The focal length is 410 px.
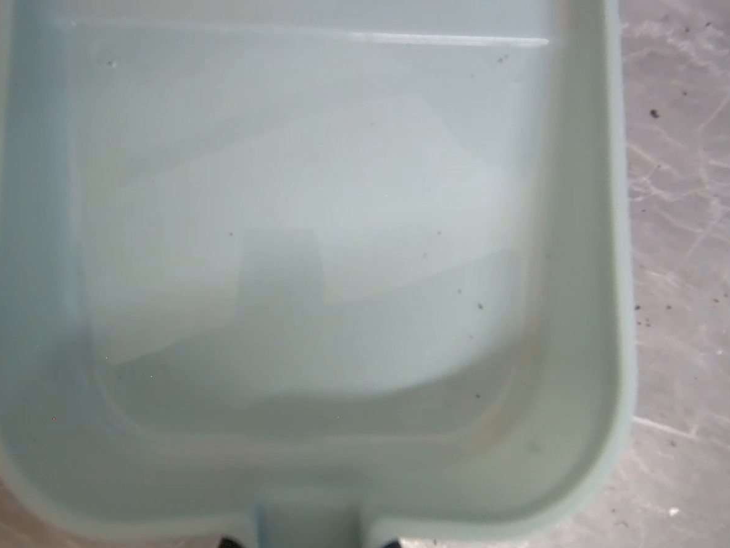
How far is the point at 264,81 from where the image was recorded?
0.102 m

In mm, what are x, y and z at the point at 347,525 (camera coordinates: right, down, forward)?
(-4, 44, 77)

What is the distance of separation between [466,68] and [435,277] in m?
0.053

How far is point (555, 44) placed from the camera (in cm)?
12.0

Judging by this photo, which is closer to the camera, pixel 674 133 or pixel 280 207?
pixel 280 207

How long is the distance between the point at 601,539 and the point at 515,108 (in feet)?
0.395

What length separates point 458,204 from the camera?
0.107 metres

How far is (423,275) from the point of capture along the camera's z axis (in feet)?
0.343

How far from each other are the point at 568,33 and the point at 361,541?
12.8cm

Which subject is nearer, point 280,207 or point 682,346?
point 280,207

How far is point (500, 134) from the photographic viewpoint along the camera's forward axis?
0.112 metres

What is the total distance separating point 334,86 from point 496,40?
46 mm

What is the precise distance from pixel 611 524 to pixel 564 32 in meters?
0.134

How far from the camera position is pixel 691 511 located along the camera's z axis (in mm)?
140

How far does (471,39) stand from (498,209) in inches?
1.75

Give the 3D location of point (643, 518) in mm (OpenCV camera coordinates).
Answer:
(82, 68, 137)

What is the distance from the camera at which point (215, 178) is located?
9.7cm

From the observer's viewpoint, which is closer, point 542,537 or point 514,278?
point 514,278

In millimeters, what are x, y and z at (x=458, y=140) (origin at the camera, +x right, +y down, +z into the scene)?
(23, -32, 109)

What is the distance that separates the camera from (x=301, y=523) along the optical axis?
0.076 m

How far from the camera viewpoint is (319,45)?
4.16 inches
